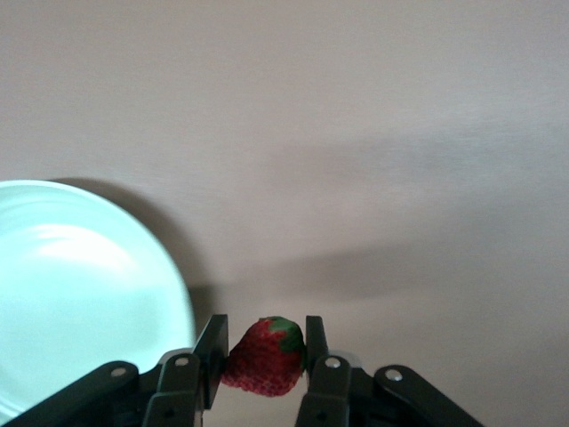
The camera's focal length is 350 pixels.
What's the distance to the strawberry at (264, 358) from the camera position in centimeters? A rough figure will do.
14
What's the distance to the plate at (80, 294) from the camera position in centimeters? A rough figure will do.
24
What's the distance to the spot at (406, 398) from the camera position in centimeters? A rough figure will do.
10
What's the distance to the spot at (156, 269) from the camera position in centimeters? A rough figure will do.
23
